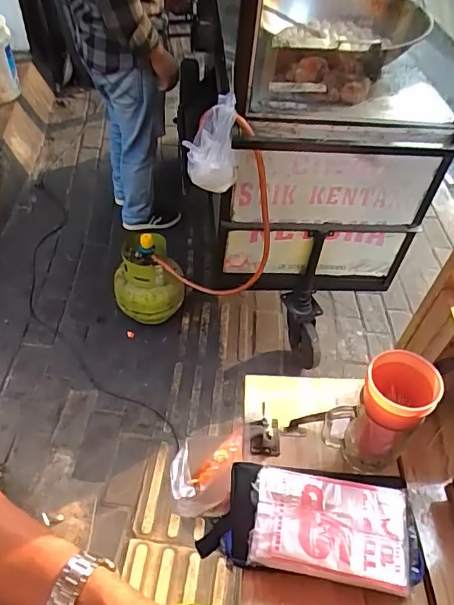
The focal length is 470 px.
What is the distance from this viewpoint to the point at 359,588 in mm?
508

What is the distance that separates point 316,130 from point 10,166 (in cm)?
149.4

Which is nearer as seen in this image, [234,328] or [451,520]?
[451,520]

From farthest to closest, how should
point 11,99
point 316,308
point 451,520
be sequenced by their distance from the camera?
1. point 11,99
2. point 316,308
3. point 451,520

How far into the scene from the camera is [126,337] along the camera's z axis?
5.578 ft

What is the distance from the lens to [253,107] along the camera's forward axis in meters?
1.094

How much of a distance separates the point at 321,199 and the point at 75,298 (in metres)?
0.978

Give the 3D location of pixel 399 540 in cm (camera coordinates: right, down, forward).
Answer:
(18.4, 25.5, 50.6)

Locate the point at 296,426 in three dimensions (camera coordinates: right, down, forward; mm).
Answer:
(94, 167, 638)

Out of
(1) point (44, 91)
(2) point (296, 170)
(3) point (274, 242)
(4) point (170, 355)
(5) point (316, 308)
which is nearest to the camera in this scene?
(2) point (296, 170)

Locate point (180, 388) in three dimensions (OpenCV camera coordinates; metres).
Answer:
(-0.157, 0.289, 1.599)

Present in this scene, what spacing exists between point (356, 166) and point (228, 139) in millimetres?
339

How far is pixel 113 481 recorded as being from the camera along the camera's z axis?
1382mm

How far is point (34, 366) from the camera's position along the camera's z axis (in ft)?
5.255

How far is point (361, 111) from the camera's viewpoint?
3.869ft

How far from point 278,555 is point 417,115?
3.884 feet

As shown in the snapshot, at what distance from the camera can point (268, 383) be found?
684mm

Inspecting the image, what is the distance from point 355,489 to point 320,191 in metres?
0.861

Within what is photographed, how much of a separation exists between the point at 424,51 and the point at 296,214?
52.6 centimetres

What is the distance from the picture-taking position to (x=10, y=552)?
0.323 metres

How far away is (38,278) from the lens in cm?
176.7

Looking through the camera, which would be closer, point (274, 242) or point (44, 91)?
point (274, 242)

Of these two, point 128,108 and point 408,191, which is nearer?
point 408,191
